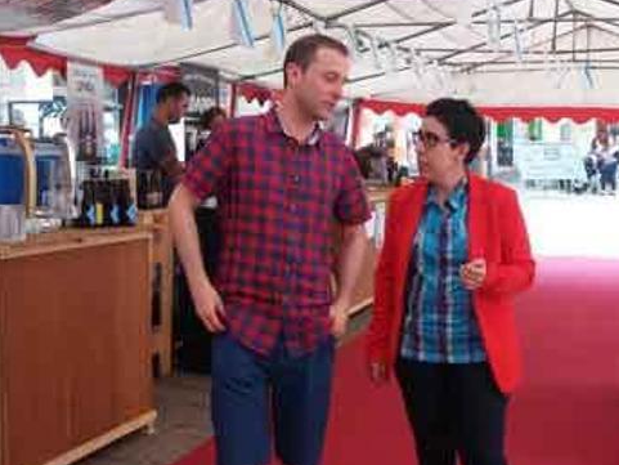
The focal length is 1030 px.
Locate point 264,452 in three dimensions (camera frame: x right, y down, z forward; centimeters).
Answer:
(-12, 57, 266)

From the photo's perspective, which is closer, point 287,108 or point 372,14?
point 287,108

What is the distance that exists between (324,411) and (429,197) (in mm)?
677

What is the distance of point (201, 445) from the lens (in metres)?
4.61

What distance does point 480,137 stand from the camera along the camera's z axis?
2868mm

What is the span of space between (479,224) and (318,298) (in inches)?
20.6

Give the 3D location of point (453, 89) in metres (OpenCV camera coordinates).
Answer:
(1.80, -1.78, 12.97)

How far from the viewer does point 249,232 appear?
8.46ft

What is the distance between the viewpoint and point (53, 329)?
397 cm

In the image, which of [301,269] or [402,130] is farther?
[402,130]

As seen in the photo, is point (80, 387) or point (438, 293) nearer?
point (438, 293)

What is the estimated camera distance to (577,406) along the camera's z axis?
17.5 feet

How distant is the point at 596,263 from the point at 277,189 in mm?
9906

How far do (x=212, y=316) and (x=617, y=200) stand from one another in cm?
2366

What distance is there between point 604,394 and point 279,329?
11.5 feet

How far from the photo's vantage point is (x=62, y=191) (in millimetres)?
4782

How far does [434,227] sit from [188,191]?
0.73 meters

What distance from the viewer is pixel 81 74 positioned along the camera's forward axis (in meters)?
7.64

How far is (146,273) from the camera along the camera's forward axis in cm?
467

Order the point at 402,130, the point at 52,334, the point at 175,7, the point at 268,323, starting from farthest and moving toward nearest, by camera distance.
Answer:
the point at 402,130 > the point at 175,7 > the point at 52,334 > the point at 268,323

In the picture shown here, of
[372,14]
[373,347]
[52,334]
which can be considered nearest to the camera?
[373,347]

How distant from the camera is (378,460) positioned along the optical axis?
439 centimetres

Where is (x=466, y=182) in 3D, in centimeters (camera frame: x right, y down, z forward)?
(44, -14, 288)
